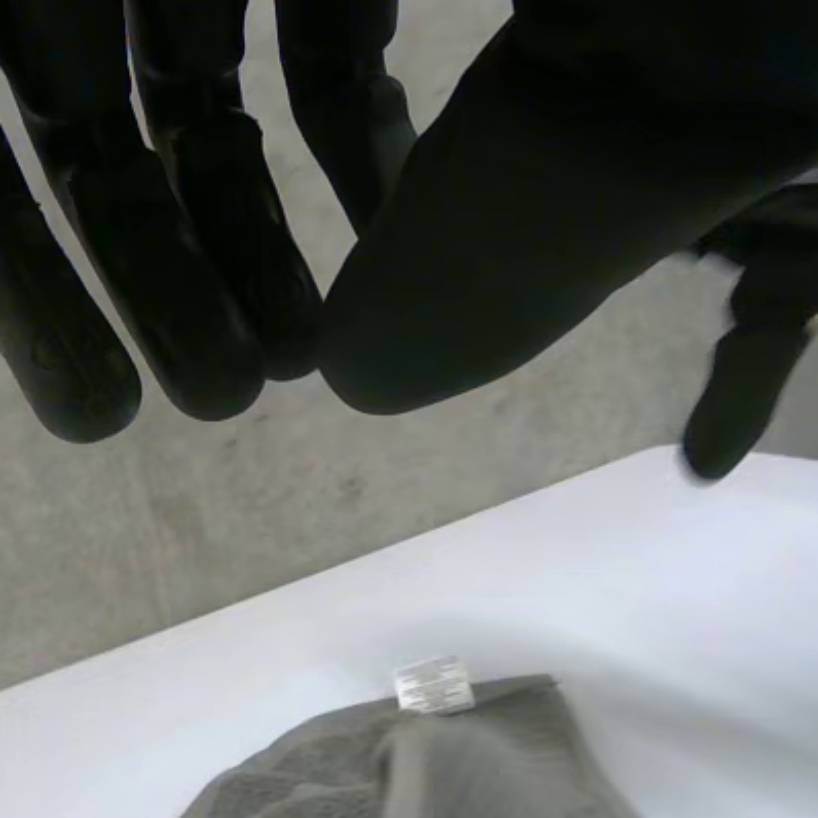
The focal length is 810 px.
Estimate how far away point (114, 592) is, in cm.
72.9
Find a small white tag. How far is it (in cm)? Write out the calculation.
Location: (432, 687)
Opposite edges: (397, 697), (467, 680)
Apparent size = sqrt((467 - 397)^2 + (697 - 680)^2) = 72 px
Physical size: about 4.4 cm
Depth = focal length * physical size / apparent size = 810 * 4.4 / 72 = 49.5 cm
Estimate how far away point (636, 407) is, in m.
0.977
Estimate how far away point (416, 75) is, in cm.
80.1
